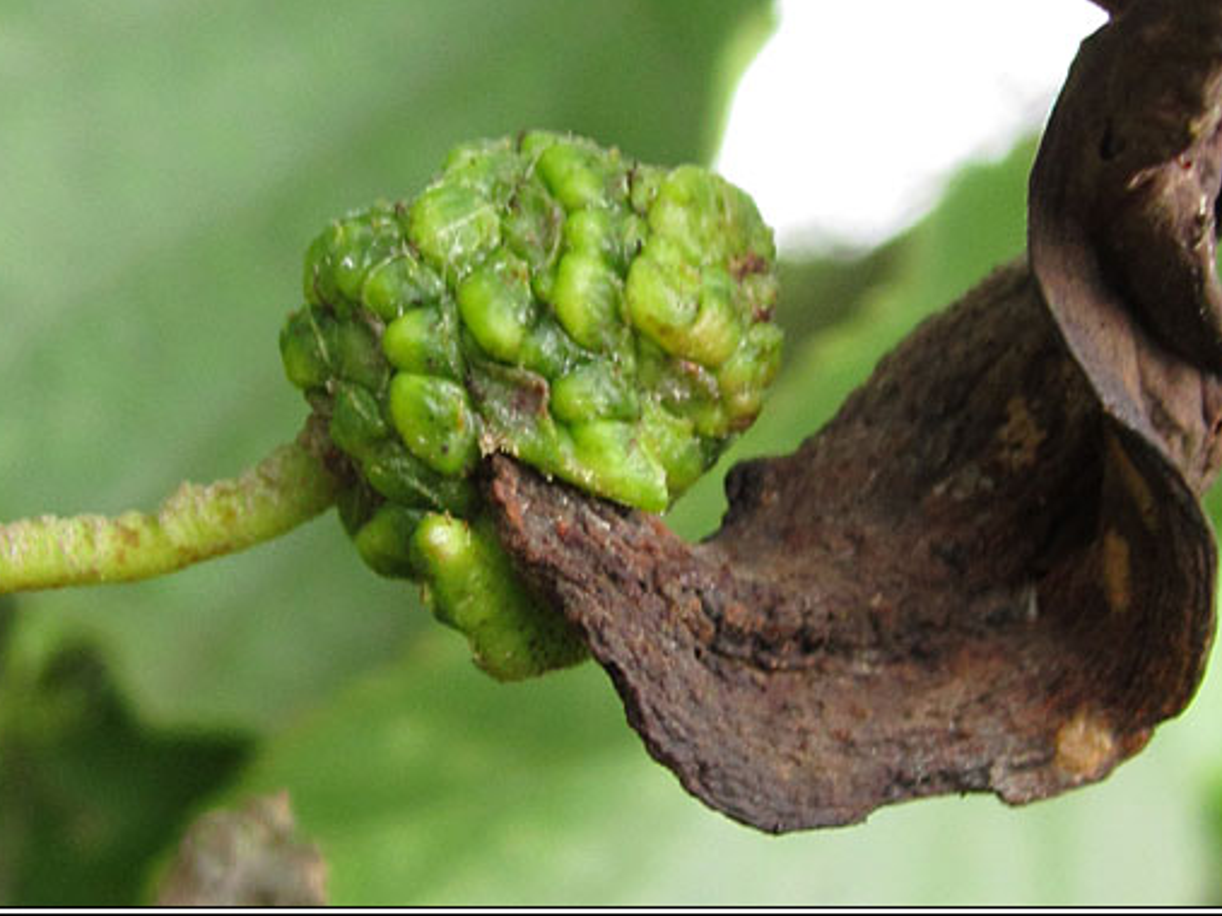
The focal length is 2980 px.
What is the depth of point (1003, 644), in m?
0.07
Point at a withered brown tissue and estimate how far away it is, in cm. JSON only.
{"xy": [1056, 360], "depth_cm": 7.3}
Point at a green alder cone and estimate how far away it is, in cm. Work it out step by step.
Pixel: (529, 355)
Edge pixels: (345, 529), (717, 177)
Size in the image = sqrt((717 - 345)**2 + (529 - 177)**2) = 512 px
Physical size ~ 1.2 cm
Depth = focal length * physical size / size in the image = 2980 * 1.2 / 512 = 7.0 cm
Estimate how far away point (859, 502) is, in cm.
7.4
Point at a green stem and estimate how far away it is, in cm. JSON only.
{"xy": [75, 541], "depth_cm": 7.0}
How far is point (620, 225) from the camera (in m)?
0.07
